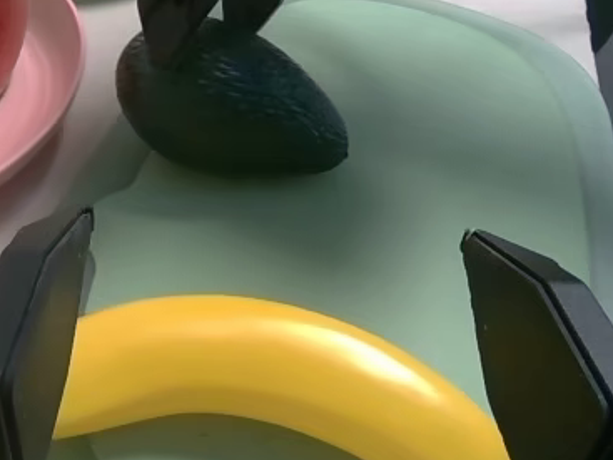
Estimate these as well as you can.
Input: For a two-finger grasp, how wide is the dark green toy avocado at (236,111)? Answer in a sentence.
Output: From the image, the width of the dark green toy avocado at (236,111) is estimated at 5.4 centimetres.
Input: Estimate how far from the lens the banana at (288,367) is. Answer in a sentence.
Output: The z-distance from the camera to the banana at (288,367) is 17.4 centimetres.
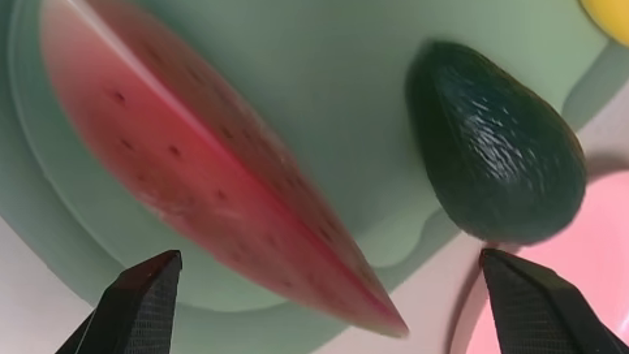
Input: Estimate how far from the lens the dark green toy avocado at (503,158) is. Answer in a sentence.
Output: The z-distance from the camera to the dark green toy avocado at (503,158) is 19.2 centimetres.
